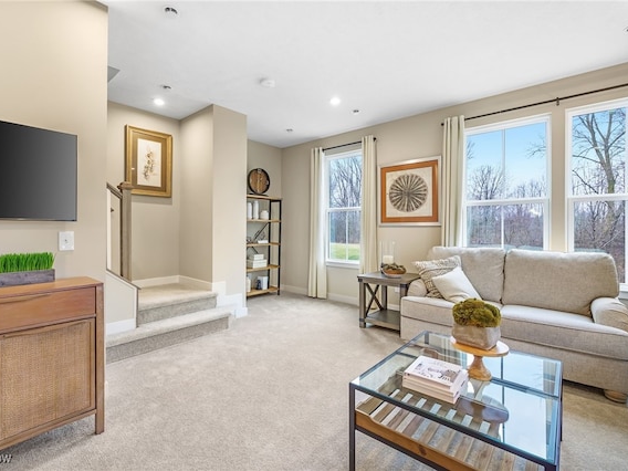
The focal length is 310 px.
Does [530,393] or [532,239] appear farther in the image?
[532,239]

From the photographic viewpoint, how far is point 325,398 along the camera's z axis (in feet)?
7.18

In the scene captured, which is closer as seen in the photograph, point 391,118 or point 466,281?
point 466,281

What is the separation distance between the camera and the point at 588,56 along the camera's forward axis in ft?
9.32

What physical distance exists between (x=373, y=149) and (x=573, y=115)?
7.29ft

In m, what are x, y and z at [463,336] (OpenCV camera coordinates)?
(0.82, 0.56, 1.73)

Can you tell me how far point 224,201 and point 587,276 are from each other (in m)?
3.87

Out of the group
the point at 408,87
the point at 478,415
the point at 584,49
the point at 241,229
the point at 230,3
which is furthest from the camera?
the point at 241,229

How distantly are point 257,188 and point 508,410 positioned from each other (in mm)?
4622

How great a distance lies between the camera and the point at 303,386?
2.35 m

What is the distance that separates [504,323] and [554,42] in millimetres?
2368

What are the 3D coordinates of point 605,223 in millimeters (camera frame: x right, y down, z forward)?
(2825, -113, 3101)

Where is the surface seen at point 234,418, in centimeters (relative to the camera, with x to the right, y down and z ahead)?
(-50, 116, 194)

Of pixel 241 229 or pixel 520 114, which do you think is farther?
pixel 241 229

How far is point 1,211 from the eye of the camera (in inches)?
66.8

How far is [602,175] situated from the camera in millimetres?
3126

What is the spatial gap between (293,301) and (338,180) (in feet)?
7.05

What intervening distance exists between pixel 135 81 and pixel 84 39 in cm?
124

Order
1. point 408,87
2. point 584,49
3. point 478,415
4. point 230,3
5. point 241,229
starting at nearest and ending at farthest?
point 478,415 → point 230,3 → point 584,49 → point 408,87 → point 241,229

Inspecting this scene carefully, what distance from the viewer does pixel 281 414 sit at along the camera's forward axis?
6.56 ft

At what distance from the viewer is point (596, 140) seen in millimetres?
3157

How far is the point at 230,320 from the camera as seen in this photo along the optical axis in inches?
145

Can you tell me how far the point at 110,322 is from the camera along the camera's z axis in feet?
9.16
